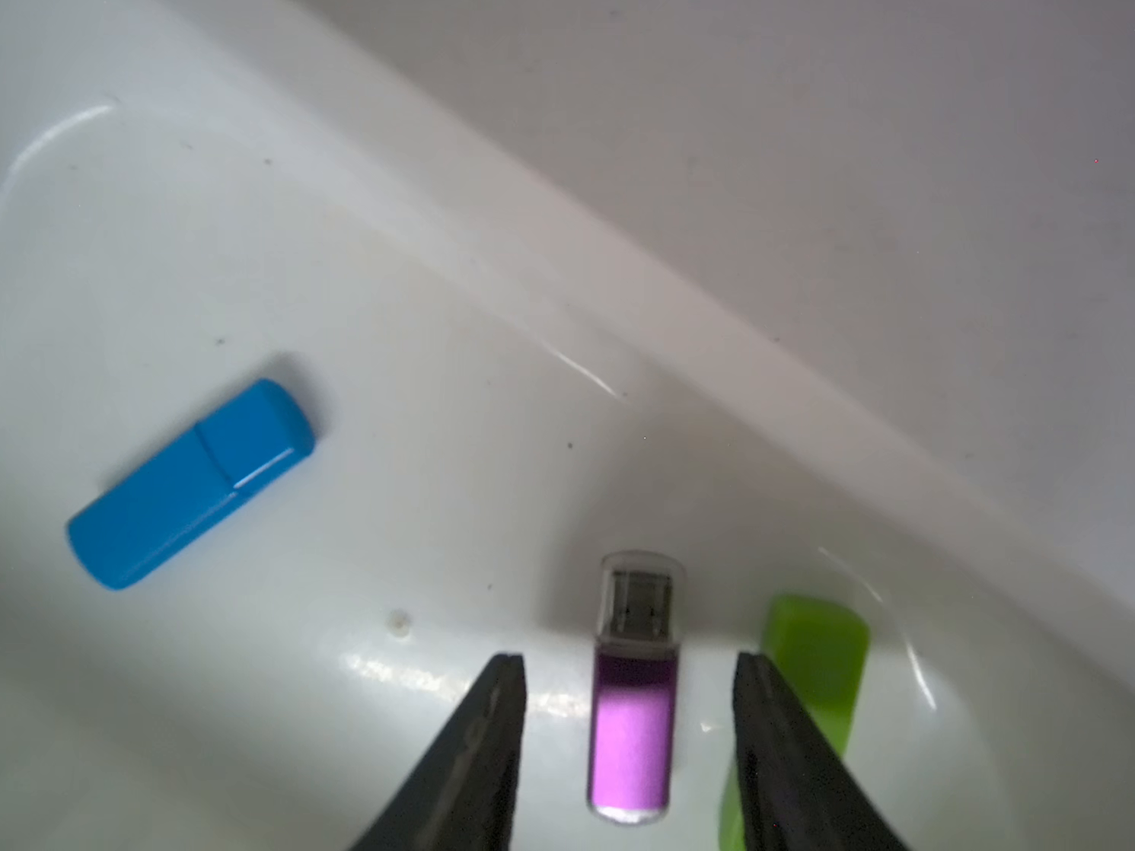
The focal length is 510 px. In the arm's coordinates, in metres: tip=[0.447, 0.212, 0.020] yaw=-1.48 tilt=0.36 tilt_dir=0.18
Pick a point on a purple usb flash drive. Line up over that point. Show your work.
Purple usb flash drive: at (631, 729)
Where the gripper would land: (617, 661)
Error right in the picture ≈ 0.003 m
Error up in the picture ≈ -0.012 m
Picture right, in the arm's axes = (cos(yaw), sin(yaw)) = (cos(-1.48), sin(-1.48)) = (0.091, -0.996)
Picture up, in the arm's axes = (-sin(yaw), cos(yaw)) = (0.996, 0.091)
Move = error right × picture right + error up × picture up = 0.003 × (0.091, -0.996) + (-0.012) × (0.996, 0.091) = (-0.012, -0.004) m
New position = tip + move = (0.447, 0.212) + (-0.012, -0.004) = (0.435, 0.208) m
Length of the move = √((-0.012)² + (-0.004)²) = 0.013 m
Lined up to begin with (within 0.02 m)? 0.013 < 0.02, so yes
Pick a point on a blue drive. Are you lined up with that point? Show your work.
Blue drive: at (193, 484)
Where the gripper would land: (617, 661)
Error right in the picture ≈ -0.085 m
Error up in the picture ≈ 0.032 m
Picture right, in the arm's axes = (cos(yaw), sin(yaw)) = (cos(-1.48), sin(-1.48)) = (0.091, -0.996)
Picture up, in the arm's axes = (-sin(yaw), cos(yaw)) = (0.996, 0.091)
Move = error right × picture right + error up × picture up = -0.085 × (0.091, -0.996) + 0.032 × (0.996, 0.091) = (0.024, 0.088) m
New position = tip + move = (0.447, 0.212) + (0.024, 0.088) = (0.471, 0.300) m
Length of the move = √(0.024² + 0.088²) = 0.091 m
Lined up (within 0.02 m)? 0.091 ≥ 0.02, so no
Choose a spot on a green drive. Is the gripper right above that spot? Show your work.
Green drive: at (817, 666)
Where the gripper would land: (617, 661)
Error right in the picture ≈ 0.039 m
Error up in the picture ≈ 0.000 m
Picture right, in the arm's axes = (cos(yaw), sin(yaw)) = (cos(-1.48), sin(-1.48)) = (0.091, -0.996)
Picture up, in the arm's axes = (-sin(yaw), cos(yaw)) = (0.996, 0.091)
Move = error right × picture right + error up × picture up = 0.039 × (0.091, -0.996) + 0.000 × (0.996, 0.091) = (0.004, -0.039) m
New position = tip + move = (0.447, 0.212) + (0.004, -0.039) = (0.451, 0.173) m
Length of the move = √(0.004² + (-0.039)²) = 0.039 m
Lined up (within 0.02 m)? 0.039 ≥ 0.02, so no
